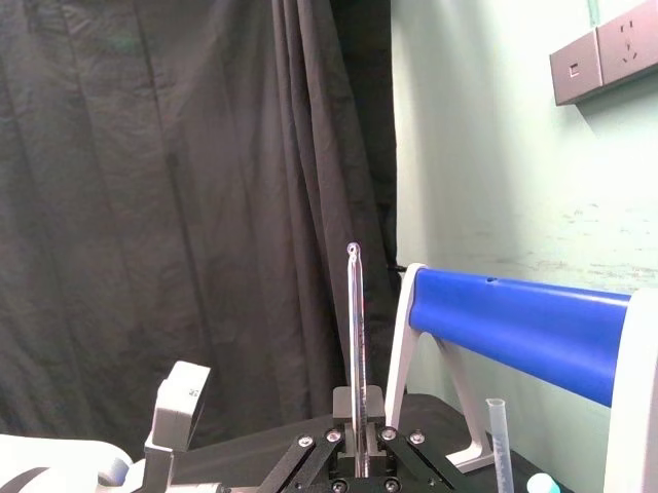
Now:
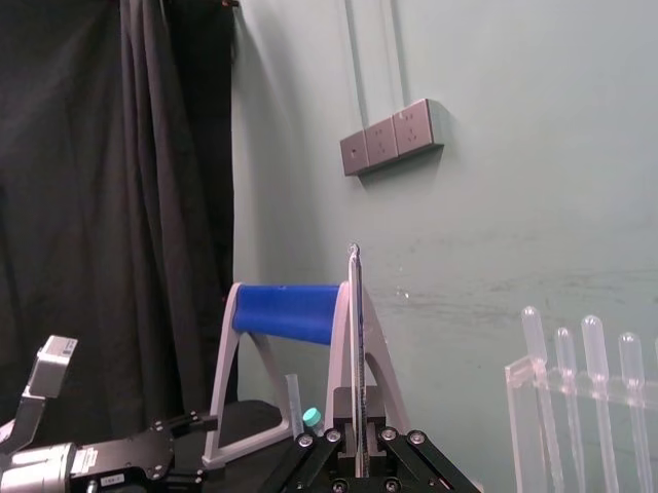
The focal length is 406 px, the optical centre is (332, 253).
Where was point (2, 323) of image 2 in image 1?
[183, 285]
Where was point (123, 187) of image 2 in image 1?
[280, 145]
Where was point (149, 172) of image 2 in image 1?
[304, 125]
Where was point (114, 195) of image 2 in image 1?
[271, 155]
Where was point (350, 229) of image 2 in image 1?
[558, 181]
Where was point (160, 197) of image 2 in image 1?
[317, 154]
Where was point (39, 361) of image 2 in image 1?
[157, 408]
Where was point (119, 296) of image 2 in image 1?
[281, 261]
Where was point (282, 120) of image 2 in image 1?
[456, 44]
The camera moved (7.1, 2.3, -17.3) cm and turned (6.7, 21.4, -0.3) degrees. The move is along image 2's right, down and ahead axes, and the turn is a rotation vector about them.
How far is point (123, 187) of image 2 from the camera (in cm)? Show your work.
In image 1: (280, 145)
Lens distortion: small
Without the rotation = (280, 145) rotated by (-6.7, -21.4, 0.3) degrees = (114, 184)
Parallax in x = 114 - 123 = -9 px, too small to triangulate
Depth ≈ 116.1 cm
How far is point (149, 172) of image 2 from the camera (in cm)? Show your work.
In image 1: (304, 125)
Lens distortion: small
Without the rotation = (304, 125) rotated by (-6.7, -21.4, 0.3) degrees = (144, 165)
Parallax in y = 165 - 172 = -7 px, too small to triangulate
Depth ≈ 105.4 cm
